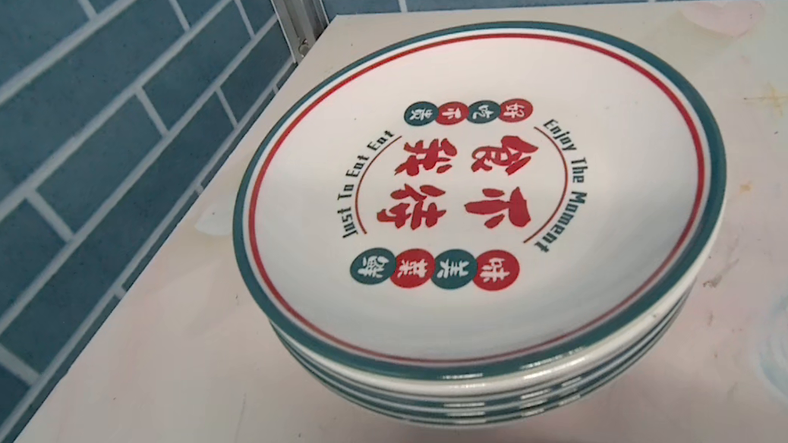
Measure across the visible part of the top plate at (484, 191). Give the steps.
Actual size ≈ 19.2 cm
Edges: (235, 233), (724, 167)
Size in pixels = √((724 − 235)² + (233 − 167)²) = 493 px
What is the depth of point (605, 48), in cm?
24.9
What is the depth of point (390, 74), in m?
0.284
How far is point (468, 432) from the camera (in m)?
0.195
